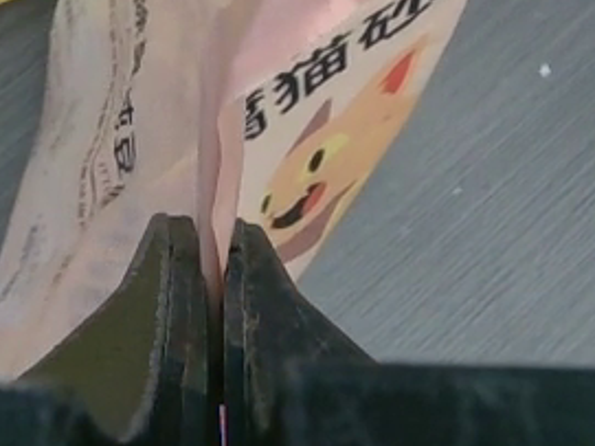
point (578,330) distance to camera:
17.6 inches
point (541,240)–point (593,181) distance:
1.7 inches
real distance point (170,218) to point (492,141):
13.0 inches
